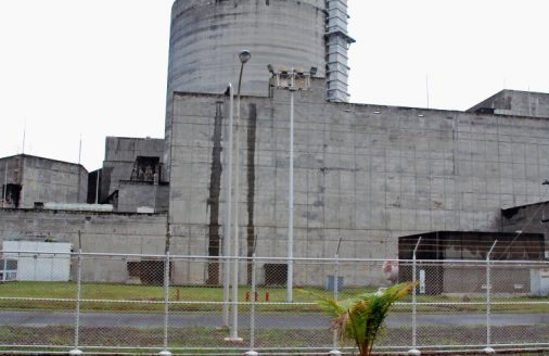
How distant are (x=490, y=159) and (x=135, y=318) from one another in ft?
141

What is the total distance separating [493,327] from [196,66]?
51374 millimetres

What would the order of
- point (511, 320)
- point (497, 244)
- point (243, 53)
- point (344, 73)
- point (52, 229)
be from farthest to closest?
point (344, 73), point (52, 229), point (497, 244), point (511, 320), point (243, 53)

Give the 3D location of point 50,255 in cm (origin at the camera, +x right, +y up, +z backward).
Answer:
(-528, -183, -1508)

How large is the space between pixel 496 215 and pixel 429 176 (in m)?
7.02

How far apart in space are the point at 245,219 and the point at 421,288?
19.8 metres

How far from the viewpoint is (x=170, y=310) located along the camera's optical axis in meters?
25.1

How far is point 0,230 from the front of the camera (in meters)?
51.3

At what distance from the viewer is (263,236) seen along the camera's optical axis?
5177 cm

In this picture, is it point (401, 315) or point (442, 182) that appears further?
point (442, 182)

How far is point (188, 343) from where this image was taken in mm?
15373

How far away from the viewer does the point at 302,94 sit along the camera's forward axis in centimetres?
5422

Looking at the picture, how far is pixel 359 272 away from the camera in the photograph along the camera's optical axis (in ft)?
171

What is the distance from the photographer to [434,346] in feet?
47.5

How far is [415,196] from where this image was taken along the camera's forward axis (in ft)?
178

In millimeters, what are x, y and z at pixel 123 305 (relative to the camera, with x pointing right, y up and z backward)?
(-6026, -5077, -25454)

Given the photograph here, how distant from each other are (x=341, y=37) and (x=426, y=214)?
22.8 m

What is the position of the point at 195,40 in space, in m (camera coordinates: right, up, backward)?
(-8.23, 14.37, -66.78)

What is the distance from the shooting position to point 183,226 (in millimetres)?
51219

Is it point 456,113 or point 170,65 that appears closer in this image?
point 456,113

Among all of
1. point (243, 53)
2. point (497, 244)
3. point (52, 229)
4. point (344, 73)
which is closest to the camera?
point (243, 53)

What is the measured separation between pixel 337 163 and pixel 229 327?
37.3 meters
